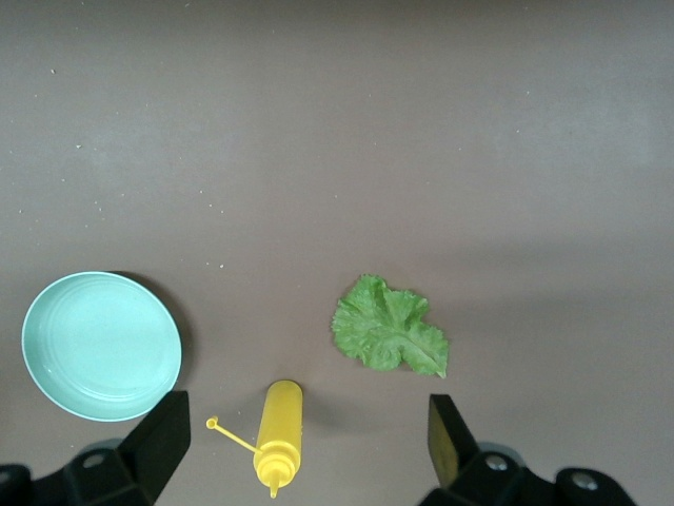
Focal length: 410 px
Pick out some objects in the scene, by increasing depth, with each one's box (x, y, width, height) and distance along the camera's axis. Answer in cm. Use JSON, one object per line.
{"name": "yellow squeeze bottle", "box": [206, 381, 96, 117], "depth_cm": 40.0}
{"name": "green lettuce leaf", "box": [332, 275, 117, 102], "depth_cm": 52.2}
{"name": "turquoise plate", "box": [22, 272, 159, 150], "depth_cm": 52.9}

